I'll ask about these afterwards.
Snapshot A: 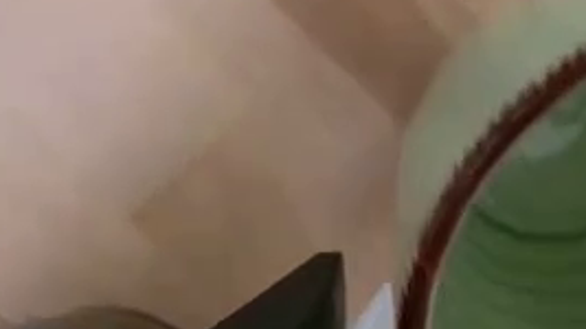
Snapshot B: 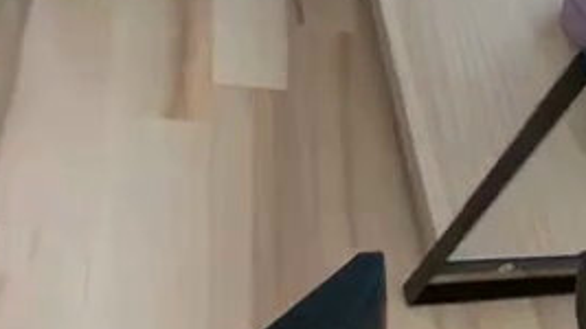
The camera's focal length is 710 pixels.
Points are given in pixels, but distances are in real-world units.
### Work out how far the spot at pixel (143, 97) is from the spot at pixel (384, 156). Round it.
Best guess: 0.13 meters.

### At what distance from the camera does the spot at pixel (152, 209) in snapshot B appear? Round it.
It's roughly 0.35 meters from the lens.

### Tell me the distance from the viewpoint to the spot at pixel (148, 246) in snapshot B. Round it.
The camera is 0.34 meters from the spot at pixel (148, 246) in snapshot B.

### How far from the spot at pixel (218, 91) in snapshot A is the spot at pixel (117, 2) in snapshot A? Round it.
Somewhere around 0.03 meters.

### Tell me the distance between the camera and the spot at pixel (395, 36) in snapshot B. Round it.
Its depth is about 0.38 meters.

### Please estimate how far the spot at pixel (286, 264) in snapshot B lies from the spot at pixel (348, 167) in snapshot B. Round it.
Looks like 0.07 meters.

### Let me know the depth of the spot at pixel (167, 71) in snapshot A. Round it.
About 0.18 meters.

